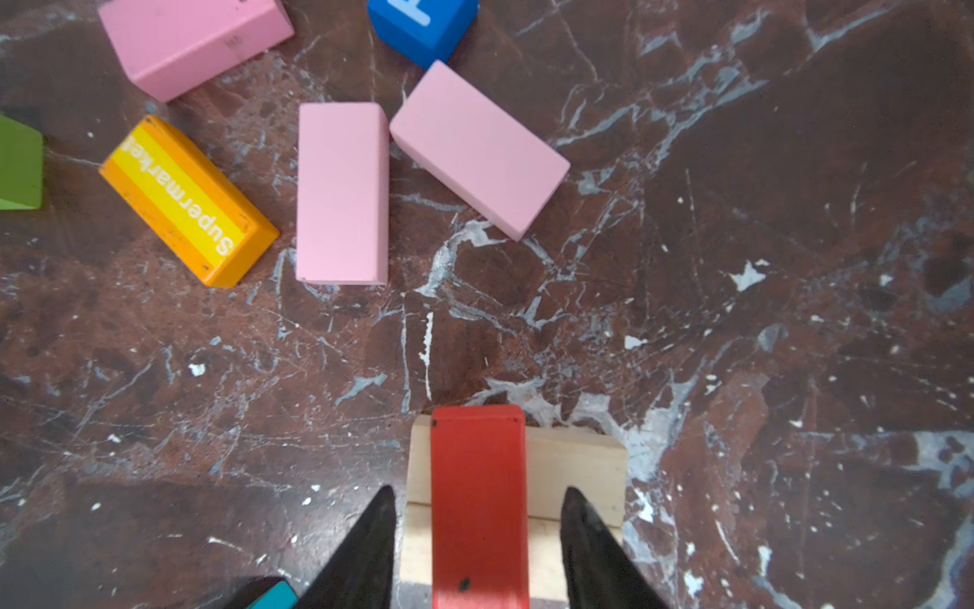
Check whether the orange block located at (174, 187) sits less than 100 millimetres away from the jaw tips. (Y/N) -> N.
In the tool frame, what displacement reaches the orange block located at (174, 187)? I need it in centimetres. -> Left: 10.7 centimetres; up: 6.8 centimetres; forward: 6.9 centimetres.
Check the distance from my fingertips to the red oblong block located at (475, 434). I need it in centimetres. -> Approx. 1.7 centimetres.
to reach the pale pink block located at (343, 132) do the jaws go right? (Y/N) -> N.
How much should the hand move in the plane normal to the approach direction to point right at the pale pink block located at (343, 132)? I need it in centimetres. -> Left: 4.5 centimetres; up: 8.4 centimetres.
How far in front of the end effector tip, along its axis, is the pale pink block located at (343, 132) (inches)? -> Approx. 2.9 inches.
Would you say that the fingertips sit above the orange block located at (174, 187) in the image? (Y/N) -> N.
